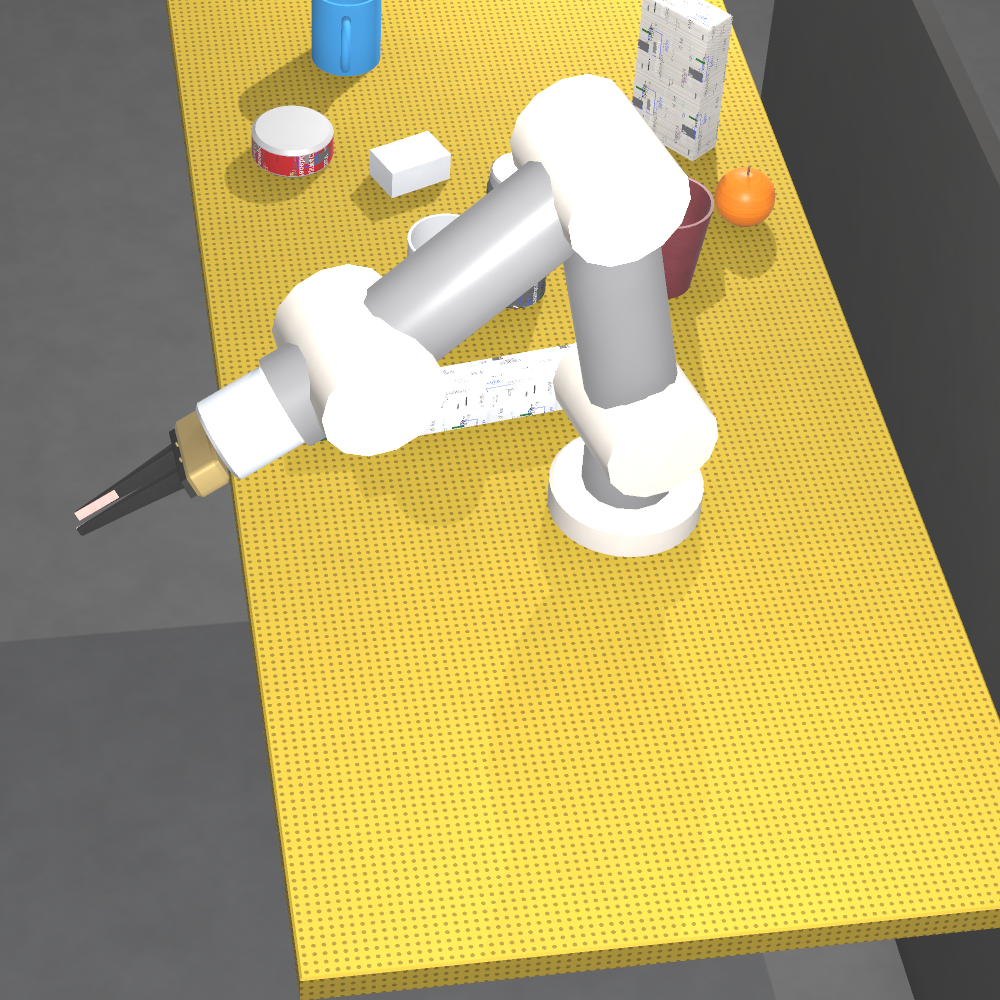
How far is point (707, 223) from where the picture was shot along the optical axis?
2.692 metres

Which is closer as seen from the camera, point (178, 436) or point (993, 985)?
point (178, 436)

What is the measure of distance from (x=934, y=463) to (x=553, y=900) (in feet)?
2.636

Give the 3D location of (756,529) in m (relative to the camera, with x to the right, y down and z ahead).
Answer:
(0.234, 0.027, 2.518)

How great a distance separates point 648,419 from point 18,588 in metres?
1.259

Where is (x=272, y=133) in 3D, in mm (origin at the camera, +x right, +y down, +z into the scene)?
(-235, -378, 2850)

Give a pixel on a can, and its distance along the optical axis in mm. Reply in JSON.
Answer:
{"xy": [292, 141], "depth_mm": 2842}

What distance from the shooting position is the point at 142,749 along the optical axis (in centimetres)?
321.8

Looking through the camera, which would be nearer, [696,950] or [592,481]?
[696,950]

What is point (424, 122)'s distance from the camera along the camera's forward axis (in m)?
2.935

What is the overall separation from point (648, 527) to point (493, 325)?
0.340 meters

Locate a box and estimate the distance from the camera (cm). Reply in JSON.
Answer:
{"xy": [682, 72], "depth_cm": 285.1}

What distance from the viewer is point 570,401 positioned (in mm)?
2442

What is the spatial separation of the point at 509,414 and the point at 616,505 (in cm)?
18.0

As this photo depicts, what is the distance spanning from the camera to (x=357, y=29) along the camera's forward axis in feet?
9.672

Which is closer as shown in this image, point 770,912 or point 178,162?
point 770,912

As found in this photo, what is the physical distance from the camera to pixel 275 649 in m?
2.382

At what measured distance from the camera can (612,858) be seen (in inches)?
88.07

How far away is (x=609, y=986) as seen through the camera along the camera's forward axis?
301.2 centimetres
